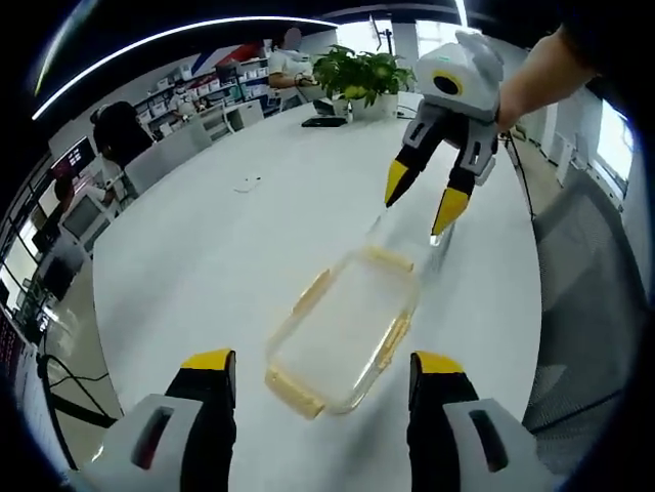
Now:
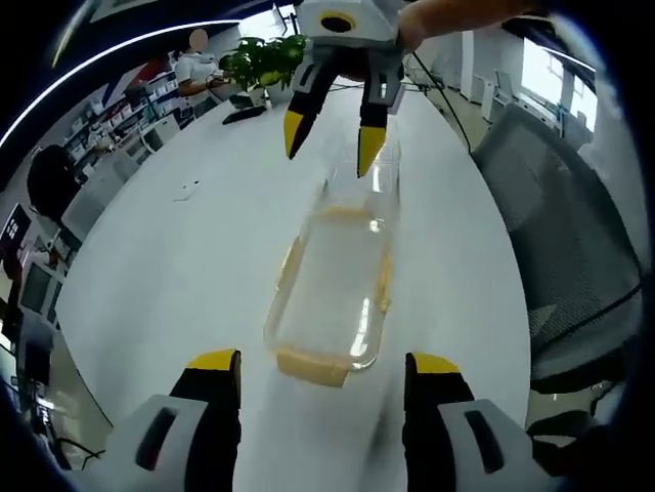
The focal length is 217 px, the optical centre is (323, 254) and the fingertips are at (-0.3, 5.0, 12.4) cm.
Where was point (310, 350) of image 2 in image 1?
[297, 379]
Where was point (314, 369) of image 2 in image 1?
[295, 396]
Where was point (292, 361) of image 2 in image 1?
[279, 381]
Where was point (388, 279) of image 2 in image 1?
[397, 339]
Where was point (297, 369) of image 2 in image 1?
[281, 389]
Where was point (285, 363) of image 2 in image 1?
[272, 379]
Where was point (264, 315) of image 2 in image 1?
[273, 329]
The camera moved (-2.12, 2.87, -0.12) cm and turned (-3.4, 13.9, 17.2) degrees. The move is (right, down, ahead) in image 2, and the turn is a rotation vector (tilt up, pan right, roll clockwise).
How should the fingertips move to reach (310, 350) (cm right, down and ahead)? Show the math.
In image 1: (297, 379)
Lens distortion: too large to triangulate
Depth ≈ 18.8 cm
Right of the camera ≈ -1.2 cm
Down from the camera ≈ 8.9 cm
Offset = (right, down, depth) - fingertips = (-1.2, 8.9, 18.8) - (-0.3, 5.0, 12.4) = (-0.9, 3.9, 6.4) cm
If I closed now, would that point be between the fingertips? no
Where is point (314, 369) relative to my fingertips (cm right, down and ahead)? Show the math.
In image 1: (295, 396)
Lens distortion: too large to triangulate
Depth ≈ 17.0 cm
Right of the camera ≈ -0.7 cm
Down from the camera ≈ 10.0 cm
Offset = (right, down, depth) - fingertips = (-0.7, 10.0, 17.0) - (-0.3, 5.0, 12.4) = (-0.4, 5.0, 4.6) cm
If I closed now, would that point be between the fingertips? no
